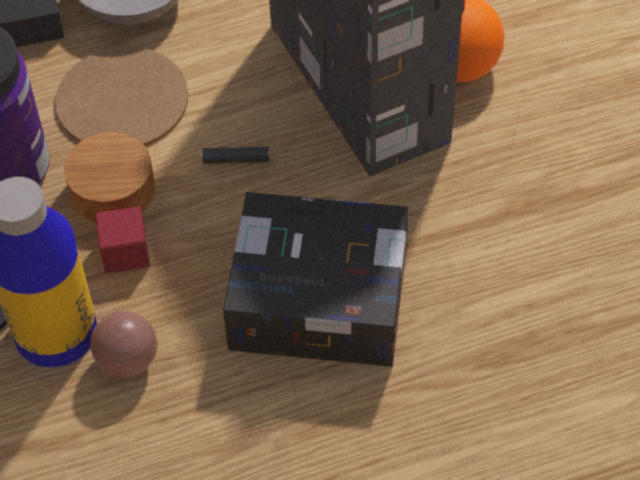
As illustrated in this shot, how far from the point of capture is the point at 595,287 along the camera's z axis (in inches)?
36.82

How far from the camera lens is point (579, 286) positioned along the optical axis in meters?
0.936

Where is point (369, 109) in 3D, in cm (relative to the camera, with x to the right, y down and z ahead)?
(3.1, -8.1, 93.3)

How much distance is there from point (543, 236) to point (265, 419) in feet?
0.715

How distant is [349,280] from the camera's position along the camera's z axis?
2.908ft

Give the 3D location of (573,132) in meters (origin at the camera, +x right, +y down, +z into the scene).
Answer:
(0.170, -0.072, 1.007)

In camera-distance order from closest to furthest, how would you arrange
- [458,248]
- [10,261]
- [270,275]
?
1. [10,261]
2. [270,275]
3. [458,248]

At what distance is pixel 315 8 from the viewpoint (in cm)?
95.6

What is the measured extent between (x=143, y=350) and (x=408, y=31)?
0.803ft

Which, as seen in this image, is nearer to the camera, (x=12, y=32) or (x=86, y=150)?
(x=86, y=150)

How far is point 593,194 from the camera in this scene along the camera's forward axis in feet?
3.204

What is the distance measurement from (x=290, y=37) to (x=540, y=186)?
201 mm

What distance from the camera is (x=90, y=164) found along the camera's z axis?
3.171 ft

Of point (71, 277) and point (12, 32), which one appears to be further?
point (12, 32)

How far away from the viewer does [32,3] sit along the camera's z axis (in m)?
1.049

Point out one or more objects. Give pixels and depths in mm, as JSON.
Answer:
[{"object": "battery", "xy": [235, 155], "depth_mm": 989}, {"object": "cylinder", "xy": [109, 174], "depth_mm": 962}]

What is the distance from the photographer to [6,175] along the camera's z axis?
952 mm

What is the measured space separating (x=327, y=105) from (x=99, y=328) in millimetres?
236
